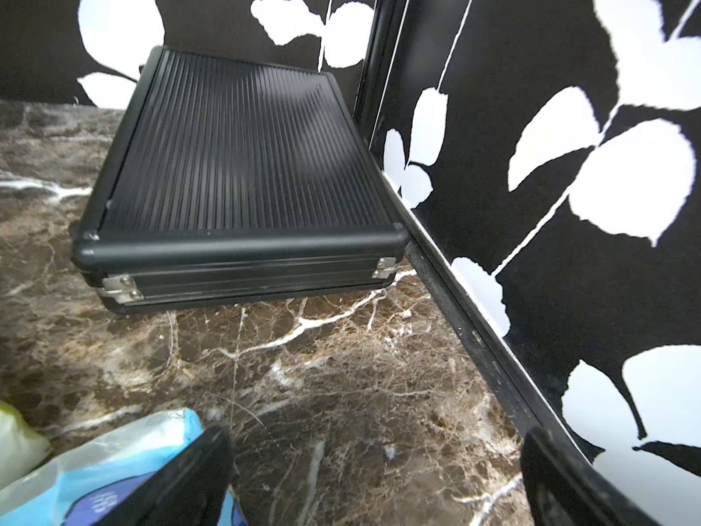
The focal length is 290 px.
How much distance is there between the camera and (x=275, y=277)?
21.3cm

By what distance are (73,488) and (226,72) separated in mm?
350

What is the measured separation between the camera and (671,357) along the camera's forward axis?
0.642ft

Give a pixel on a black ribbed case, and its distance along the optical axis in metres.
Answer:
(238, 159), 0.242 metres

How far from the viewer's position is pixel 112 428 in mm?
172

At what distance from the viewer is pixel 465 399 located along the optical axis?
0.221 meters

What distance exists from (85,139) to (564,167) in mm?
462

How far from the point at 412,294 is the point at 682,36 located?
0.805ft

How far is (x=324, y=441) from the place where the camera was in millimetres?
185

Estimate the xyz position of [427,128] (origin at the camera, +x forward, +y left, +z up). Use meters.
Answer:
(0.396, -0.107, 0.169)

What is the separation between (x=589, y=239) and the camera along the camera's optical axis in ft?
0.773

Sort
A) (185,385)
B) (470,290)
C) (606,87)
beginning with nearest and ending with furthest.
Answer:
(185,385), (606,87), (470,290)

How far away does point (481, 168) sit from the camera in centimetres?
32.7

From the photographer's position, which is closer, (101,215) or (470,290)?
(101,215)

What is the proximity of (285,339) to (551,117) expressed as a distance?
287 millimetres

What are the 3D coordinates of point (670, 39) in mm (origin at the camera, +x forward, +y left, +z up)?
(179, -209, 136)

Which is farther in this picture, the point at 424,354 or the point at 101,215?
the point at 424,354

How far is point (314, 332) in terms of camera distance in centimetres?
23.3
